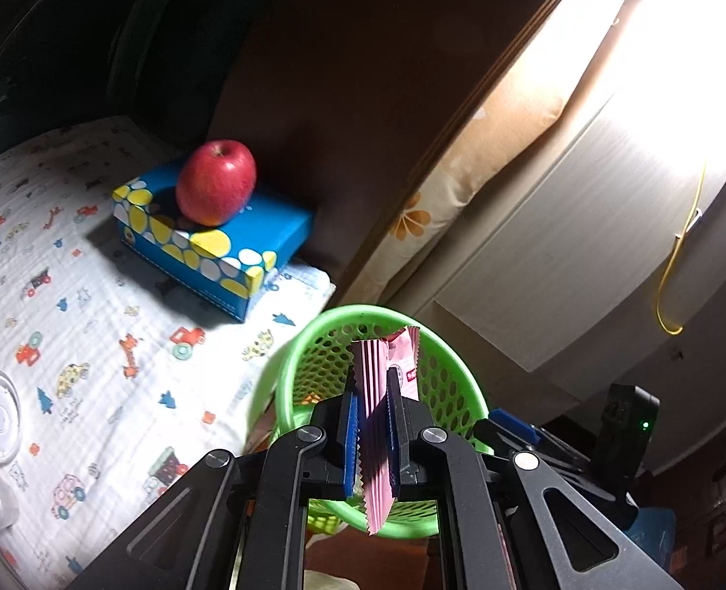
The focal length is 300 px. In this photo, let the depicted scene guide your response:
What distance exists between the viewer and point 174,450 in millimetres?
197

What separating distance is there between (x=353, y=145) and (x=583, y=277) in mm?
548

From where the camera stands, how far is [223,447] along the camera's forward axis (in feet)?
0.728

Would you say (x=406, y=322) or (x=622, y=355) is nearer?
(x=406, y=322)

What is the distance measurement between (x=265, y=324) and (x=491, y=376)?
2.262 ft

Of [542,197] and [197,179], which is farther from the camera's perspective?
[542,197]

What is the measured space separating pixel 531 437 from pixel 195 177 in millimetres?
400

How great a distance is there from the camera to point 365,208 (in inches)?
14.45

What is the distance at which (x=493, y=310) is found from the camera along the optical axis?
0.648 m

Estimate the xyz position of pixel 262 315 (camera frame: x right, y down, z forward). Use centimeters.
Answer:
(-12.0, 2.4, 34.2)

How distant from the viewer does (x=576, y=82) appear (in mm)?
374

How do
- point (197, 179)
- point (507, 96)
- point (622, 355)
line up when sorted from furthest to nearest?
point (622, 355) → point (507, 96) → point (197, 179)

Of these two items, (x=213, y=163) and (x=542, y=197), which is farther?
(x=542, y=197)

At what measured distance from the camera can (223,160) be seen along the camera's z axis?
24.0 cm

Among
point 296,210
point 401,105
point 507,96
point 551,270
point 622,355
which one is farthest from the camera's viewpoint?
point 622,355

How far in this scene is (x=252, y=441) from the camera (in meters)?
0.241

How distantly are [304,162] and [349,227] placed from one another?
105 millimetres

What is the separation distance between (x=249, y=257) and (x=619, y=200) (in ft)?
2.141

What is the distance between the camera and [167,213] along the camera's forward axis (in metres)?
0.261

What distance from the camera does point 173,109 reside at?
475 mm

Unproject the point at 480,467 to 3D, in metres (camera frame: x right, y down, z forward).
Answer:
(0.029, 0.043, 0.061)

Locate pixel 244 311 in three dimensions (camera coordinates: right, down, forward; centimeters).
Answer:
(-12.8, 1.8, 30.5)

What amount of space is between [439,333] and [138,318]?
65.7cm
